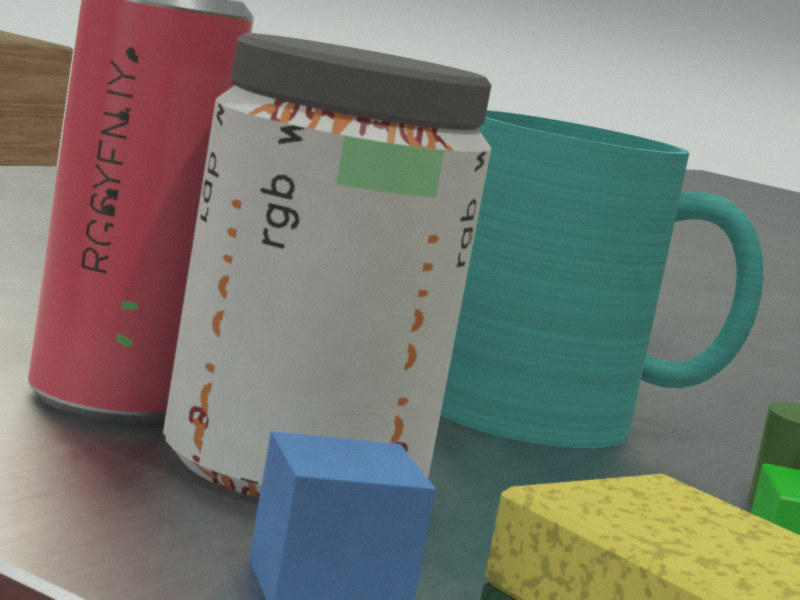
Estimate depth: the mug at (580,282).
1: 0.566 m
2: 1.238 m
1
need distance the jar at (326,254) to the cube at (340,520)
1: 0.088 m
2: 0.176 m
1
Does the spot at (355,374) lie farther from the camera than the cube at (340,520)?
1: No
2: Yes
2
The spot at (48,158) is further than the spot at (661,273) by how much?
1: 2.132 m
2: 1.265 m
1
